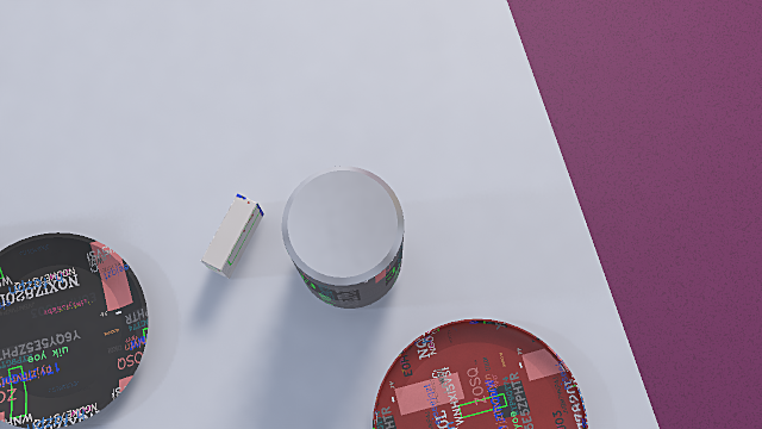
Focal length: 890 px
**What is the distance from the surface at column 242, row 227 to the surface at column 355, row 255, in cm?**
Approximately 11.7 cm

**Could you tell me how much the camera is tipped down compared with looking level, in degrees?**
Approximately 76°

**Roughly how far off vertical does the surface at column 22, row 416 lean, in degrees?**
Approximately 57°

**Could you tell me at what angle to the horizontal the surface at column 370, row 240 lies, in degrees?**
Approximately 0°

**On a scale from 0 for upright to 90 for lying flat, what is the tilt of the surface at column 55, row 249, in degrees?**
Approximately 59°

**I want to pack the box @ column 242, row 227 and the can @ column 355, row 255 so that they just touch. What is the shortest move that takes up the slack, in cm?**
Approximately 3.4 cm

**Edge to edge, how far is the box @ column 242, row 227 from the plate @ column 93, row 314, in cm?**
Approximately 4.7 cm

